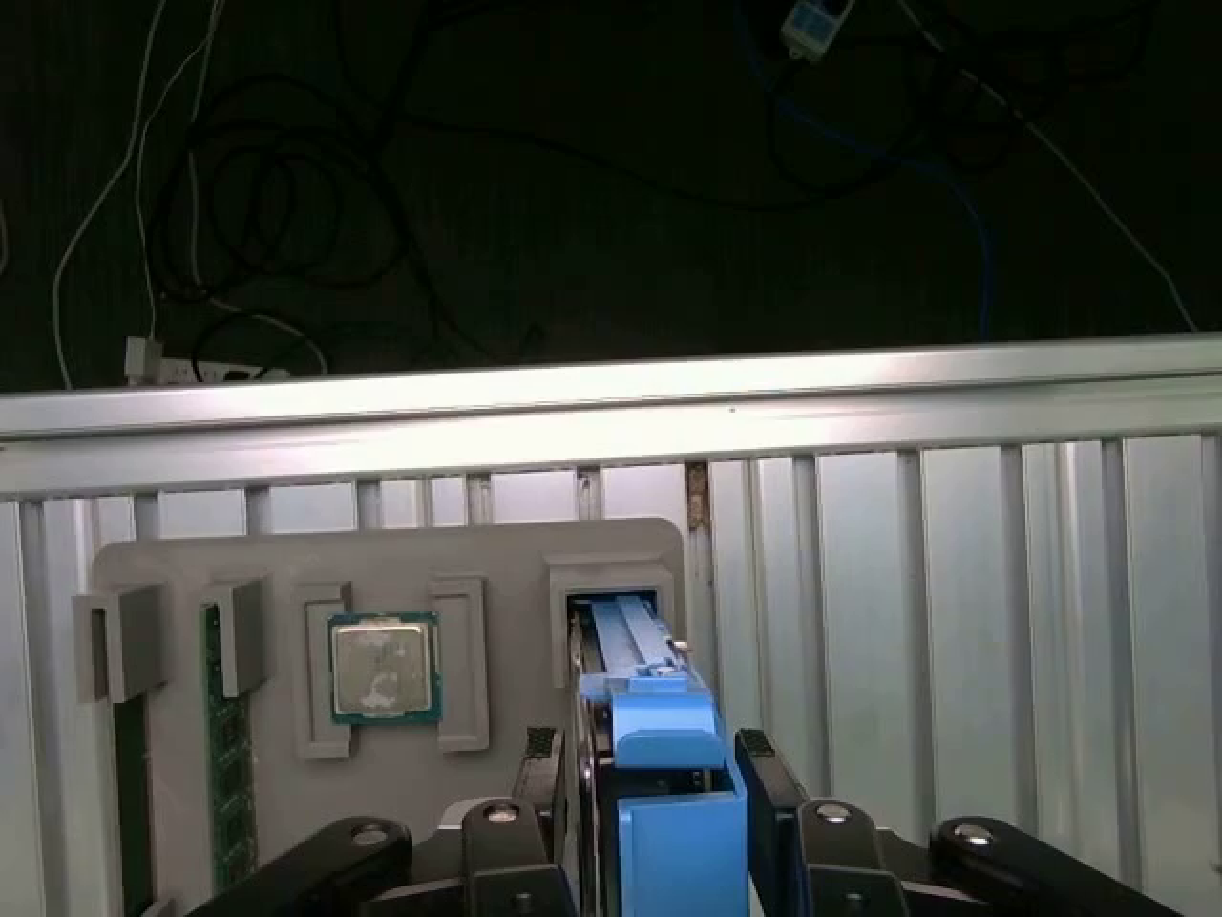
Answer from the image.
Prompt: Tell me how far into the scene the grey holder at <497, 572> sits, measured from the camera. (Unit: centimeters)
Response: about 26.7 cm

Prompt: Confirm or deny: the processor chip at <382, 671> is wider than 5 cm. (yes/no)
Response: no

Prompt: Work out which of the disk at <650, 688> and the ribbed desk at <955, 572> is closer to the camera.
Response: the disk

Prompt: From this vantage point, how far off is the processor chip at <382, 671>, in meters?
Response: about 0.254 m

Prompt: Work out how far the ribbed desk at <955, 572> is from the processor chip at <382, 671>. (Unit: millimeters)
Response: about 212 mm

